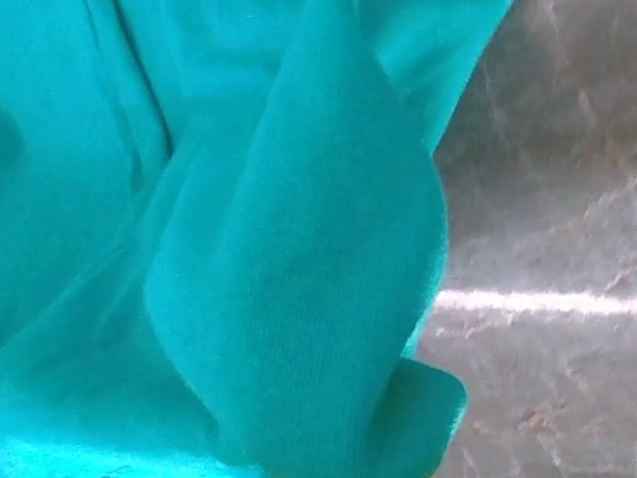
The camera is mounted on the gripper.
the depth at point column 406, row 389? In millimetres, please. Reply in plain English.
Point column 406, row 389 appears at a camera distance of 89 millimetres.
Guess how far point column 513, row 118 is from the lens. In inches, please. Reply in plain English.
Point column 513, row 118 lies at roughly 5.7 inches from the camera.
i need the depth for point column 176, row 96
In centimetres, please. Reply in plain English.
Point column 176, row 96 appears at a camera distance of 18.1 centimetres.
